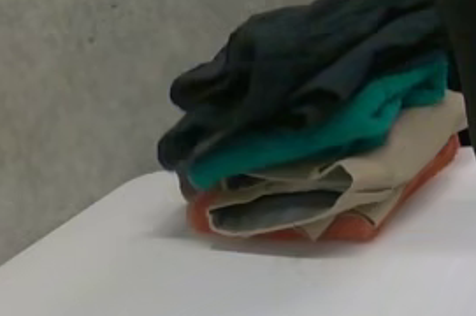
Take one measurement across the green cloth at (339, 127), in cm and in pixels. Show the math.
True span ≈ 24.1 cm
Endpoints: (197, 187), (445, 83)
Apparent span = sqrt((445 - 197)^2 + (187 - 83)^2) = 269 px
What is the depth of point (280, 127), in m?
0.584
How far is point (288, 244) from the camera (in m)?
0.623
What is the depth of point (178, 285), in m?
0.616
